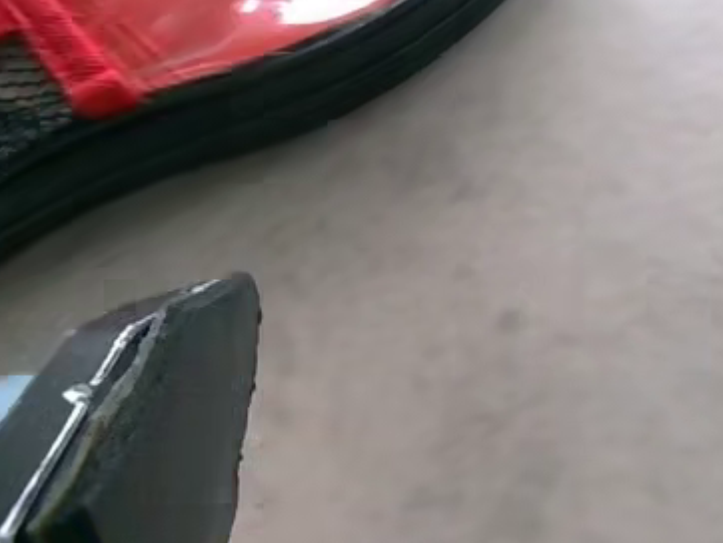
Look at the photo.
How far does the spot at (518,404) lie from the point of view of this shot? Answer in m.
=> About 0.126 m.
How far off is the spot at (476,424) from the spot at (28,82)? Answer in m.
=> About 0.121 m.
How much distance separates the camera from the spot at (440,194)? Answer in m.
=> About 0.148 m.
